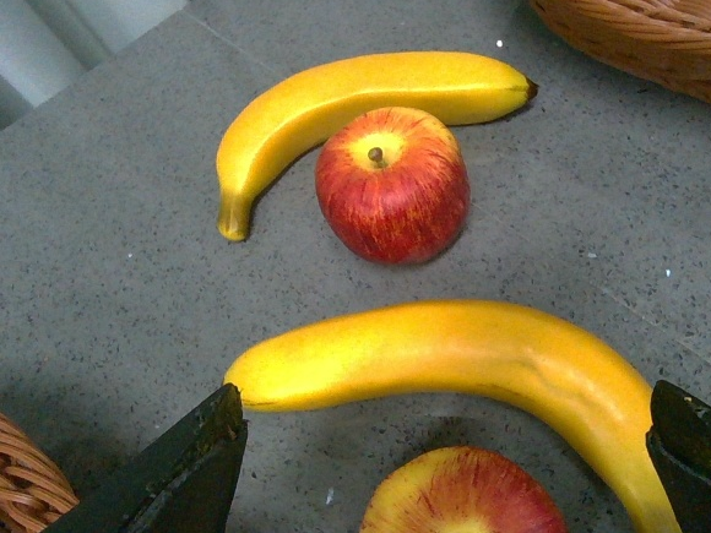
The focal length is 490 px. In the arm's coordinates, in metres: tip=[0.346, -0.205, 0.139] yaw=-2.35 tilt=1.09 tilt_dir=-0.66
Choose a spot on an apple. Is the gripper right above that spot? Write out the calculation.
Apple: at (394, 192)
Spot straight below the gripper: (456, 453)
Gap right in the picture ≈ -0.018 m
Gap up in the picture ≈ 0.103 m
Picture right, in the arm's axes = (cos(yaw), sin(yaw)) = (cos(-2.35), sin(-2.35)) = (-0.703, -0.711)
Picture up, in the arm's axes = (-sin(yaw), cos(yaw)) = (0.711, -0.703)
Move = gap right × picture right + gap up × picture up = -0.018 × (-0.703, -0.711) + 0.103 × (0.711, -0.703) = (0.086, -0.060) m
New position = tip + move = (0.346, -0.205) + (0.086, -0.060) = (0.432, -0.265) m
Length of the move = √(0.086² + (-0.060)²) = 0.105 m
Lined up (within 0.02 m)? 0.105 ≥ 0.02, so no
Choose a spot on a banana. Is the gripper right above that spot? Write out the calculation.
Banana: at (463, 88)
Spot straight below the gripper: (456, 453)
Gap right in the picture ≈ 0.014 m
Gap up in the picture ≈ 0.194 m
Picture right, in the arm's axes = (cos(yaw), sin(yaw)) = (cos(-2.35), sin(-2.35)) = (-0.703, -0.711)
Picture up, in the arm's axes = (-sin(yaw), cos(yaw)) = (0.711, -0.703)
Move = gap right × picture right + gap up × picture up = 0.014 × (-0.703, -0.711) + 0.194 × (0.711, -0.703) = (0.128, -0.146) m
New position = tip + move = (0.346, -0.205) + (0.128, -0.146) = (0.474, -0.351) m
Length of the move = √(0.128² + (-0.146)²) = 0.194 m
Lined up (within 0.02 m)? 0.194 ≥ 0.02, so no
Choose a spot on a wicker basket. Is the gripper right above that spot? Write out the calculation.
Wicker basket: at (706, 41)
Spot straight below the gripper: (456, 453)
Gap right in the picture ≈ 0.126 m
Gap up in the picture ≈ 0.180 m
Picture right, in the arm's axes = (cos(yaw), sin(yaw)) = (cos(-2.35), sin(-2.35)) = (-0.703, -0.711)
Picture up, in the arm's axes = (-sin(yaw), cos(yaw)) = (0.711, -0.703)
Move = gap right × picture right + gap up × picture up = 0.126 × (-0.703, -0.711) + 0.180 × (0.711, -0.703) = (0.039, -0.216) m
New position = tip + move = (0.346, -0.205) + (0.039, -0.216) = (0.385, -0.421) m
Length of the move = √(0.039² + (-0.216)²) = 0.219 m
Lined up (within 0.02 m)? 0.219 ≥ 0.02, so no
